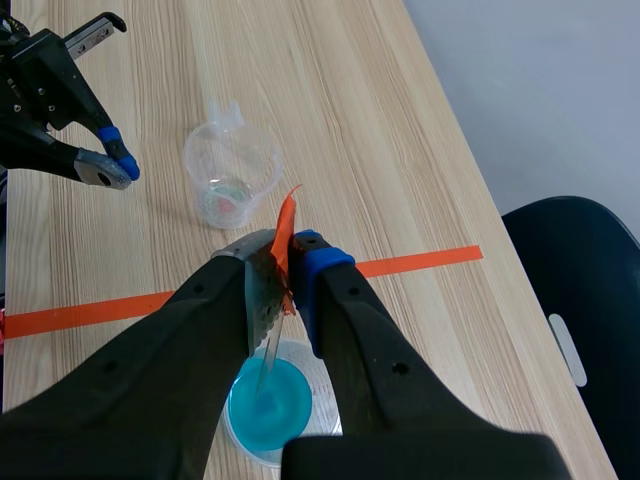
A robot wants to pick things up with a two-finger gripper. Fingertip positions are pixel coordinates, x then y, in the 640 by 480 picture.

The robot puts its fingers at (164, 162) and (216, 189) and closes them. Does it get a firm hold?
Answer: Yes

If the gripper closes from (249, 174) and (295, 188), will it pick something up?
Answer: Yes

